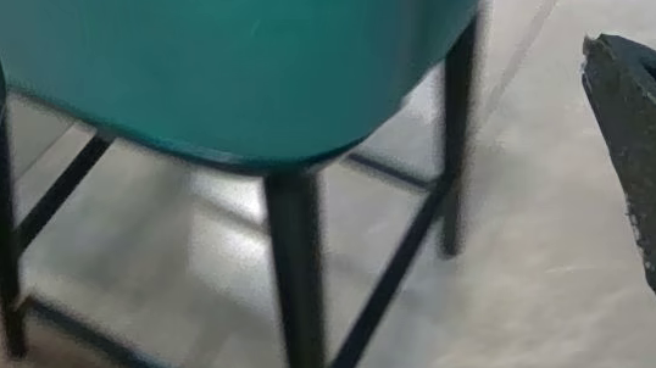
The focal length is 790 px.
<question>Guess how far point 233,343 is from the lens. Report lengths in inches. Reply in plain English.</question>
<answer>The camera is separated from point 233,343 by 36.0 inches.</answer>
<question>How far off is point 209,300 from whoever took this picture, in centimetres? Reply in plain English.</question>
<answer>The range from the camera to point 209,300 is 94.4 centimetres.</answer>
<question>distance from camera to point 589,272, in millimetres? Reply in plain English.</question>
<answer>In camera coordinates, point 589,272 has a depth of 1000 millimetres.</answer>
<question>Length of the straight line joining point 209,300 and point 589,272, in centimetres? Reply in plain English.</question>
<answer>The distance separating point 209,300 and point 589,272 is roughly 45.8 centimetres.</answer>
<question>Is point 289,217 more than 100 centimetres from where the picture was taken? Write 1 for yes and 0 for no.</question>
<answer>0</answer>
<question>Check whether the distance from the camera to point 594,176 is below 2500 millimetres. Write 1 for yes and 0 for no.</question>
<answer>1</answer>
